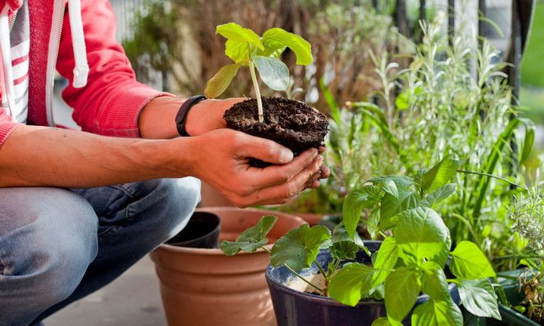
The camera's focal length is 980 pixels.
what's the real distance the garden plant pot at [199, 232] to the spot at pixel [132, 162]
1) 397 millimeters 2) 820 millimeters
1)
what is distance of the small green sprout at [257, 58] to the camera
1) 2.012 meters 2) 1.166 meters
2)
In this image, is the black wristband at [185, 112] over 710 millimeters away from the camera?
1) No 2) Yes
2)
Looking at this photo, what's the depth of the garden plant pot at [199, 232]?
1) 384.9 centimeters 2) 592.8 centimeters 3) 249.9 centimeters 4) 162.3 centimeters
4)
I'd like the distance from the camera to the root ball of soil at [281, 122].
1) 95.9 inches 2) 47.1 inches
2)
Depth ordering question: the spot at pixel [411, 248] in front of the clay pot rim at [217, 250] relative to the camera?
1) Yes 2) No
1)
